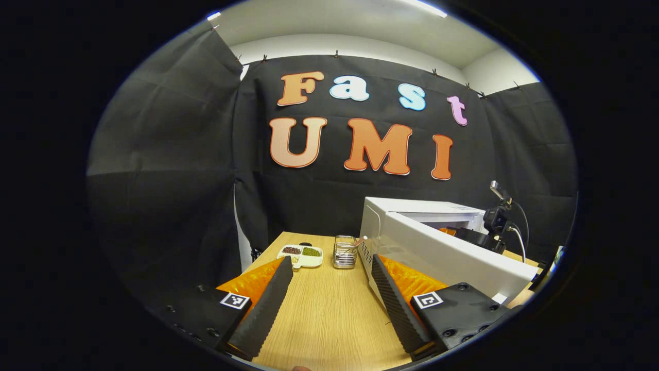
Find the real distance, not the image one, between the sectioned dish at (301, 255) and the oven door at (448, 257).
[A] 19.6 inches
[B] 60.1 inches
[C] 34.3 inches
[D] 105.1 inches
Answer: A
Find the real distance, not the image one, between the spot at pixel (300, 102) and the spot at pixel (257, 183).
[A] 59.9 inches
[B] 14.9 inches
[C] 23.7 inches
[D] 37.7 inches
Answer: C
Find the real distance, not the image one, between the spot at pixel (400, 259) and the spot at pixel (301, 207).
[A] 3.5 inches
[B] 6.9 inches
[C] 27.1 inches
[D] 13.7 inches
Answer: C
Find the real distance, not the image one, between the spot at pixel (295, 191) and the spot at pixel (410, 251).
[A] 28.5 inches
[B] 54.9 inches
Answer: A
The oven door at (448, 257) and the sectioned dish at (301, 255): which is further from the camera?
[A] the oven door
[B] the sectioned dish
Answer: B
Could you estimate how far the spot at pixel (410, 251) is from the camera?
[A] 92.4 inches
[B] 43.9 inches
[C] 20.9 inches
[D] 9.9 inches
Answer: D
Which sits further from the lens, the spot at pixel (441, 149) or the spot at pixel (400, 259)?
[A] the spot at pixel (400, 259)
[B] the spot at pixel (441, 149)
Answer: B
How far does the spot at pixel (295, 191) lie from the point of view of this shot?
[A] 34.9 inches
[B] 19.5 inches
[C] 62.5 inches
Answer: A
